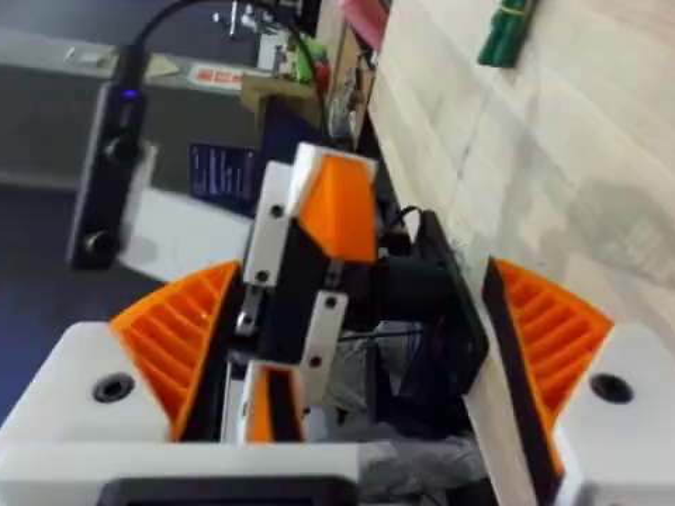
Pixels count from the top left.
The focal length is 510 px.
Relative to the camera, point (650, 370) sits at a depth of 12 cm.
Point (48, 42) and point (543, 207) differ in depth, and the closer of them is point (543, 207).
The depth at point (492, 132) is 44 cm.
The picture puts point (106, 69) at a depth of 250 cm.
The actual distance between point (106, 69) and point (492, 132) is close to 254 cm.
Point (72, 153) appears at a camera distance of 262 cm.
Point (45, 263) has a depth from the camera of 241 cm.
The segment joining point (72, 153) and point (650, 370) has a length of 292 cm.
